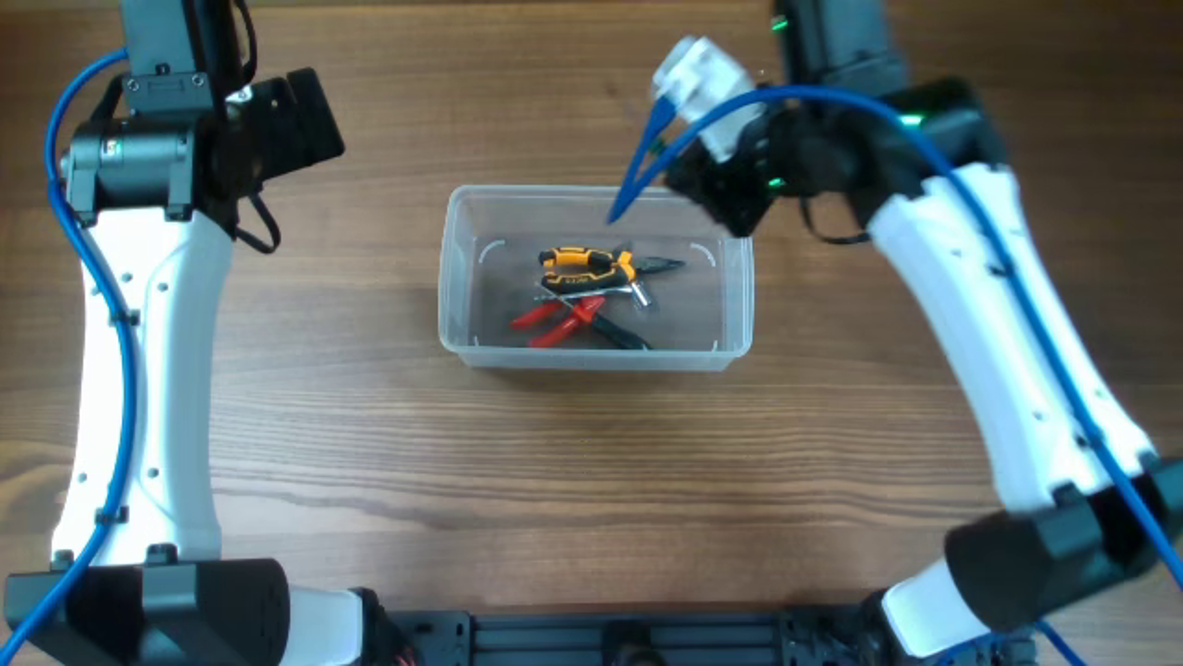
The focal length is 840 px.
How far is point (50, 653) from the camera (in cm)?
40.6
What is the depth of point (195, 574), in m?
0.384
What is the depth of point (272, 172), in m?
0.626
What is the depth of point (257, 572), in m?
0.448
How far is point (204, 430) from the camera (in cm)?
44.3
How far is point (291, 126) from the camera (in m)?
0.619
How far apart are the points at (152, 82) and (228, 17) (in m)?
0.064
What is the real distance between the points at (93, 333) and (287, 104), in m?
0.259
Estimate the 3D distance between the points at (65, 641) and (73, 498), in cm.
6.7
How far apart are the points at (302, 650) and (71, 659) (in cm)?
17.6
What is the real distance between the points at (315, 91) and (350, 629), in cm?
41.5
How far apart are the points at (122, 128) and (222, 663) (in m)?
0.285
